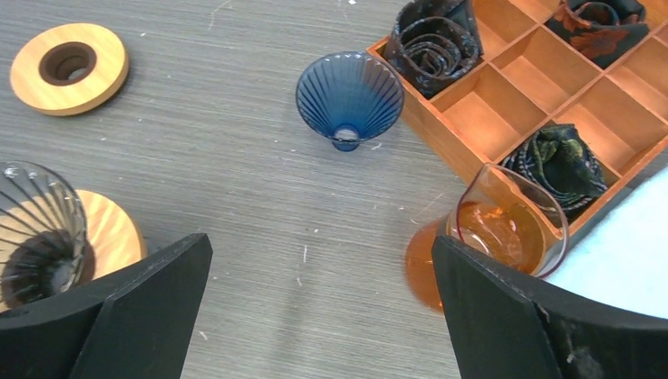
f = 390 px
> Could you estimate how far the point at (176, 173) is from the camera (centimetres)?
39.5 centimetres.
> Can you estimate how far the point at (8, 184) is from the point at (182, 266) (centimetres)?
18.0 centimetres.
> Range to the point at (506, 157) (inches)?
14.3 inches.
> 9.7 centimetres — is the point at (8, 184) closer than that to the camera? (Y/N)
N.
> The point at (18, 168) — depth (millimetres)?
219 millimetres.
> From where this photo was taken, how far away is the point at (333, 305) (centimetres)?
34.7 centimetres.
